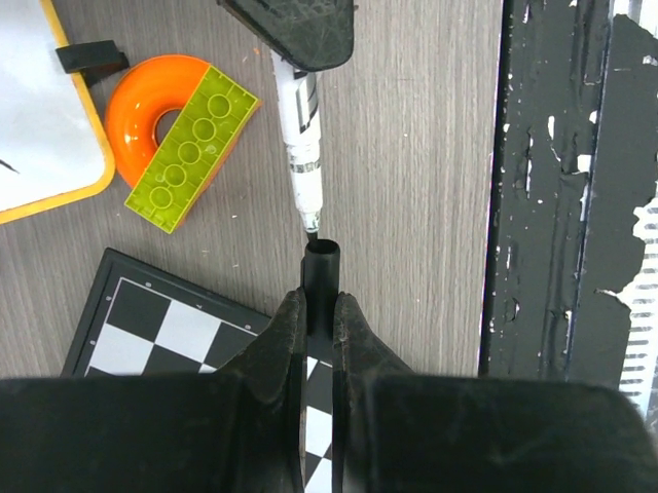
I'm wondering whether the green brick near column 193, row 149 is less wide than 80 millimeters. yes
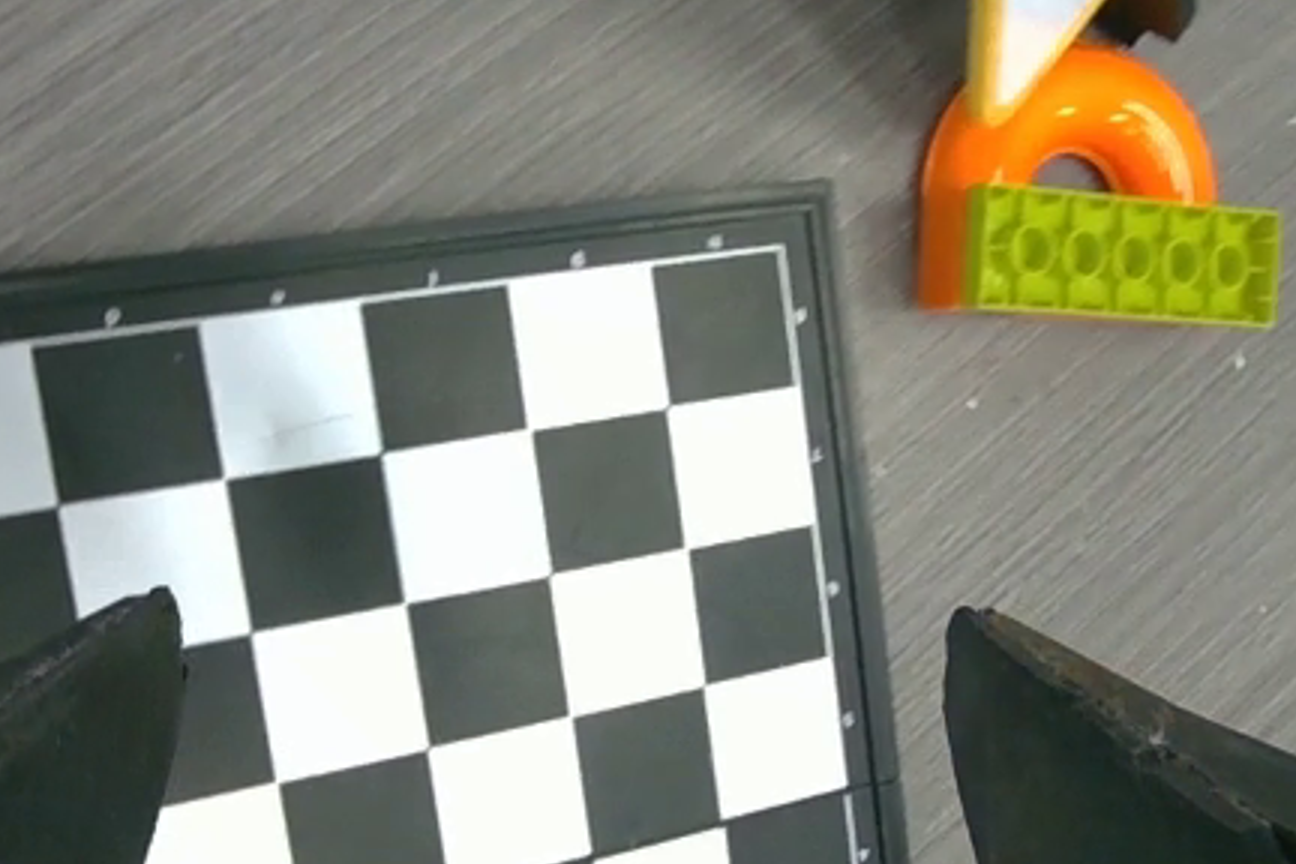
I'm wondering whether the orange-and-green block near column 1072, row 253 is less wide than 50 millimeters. yes
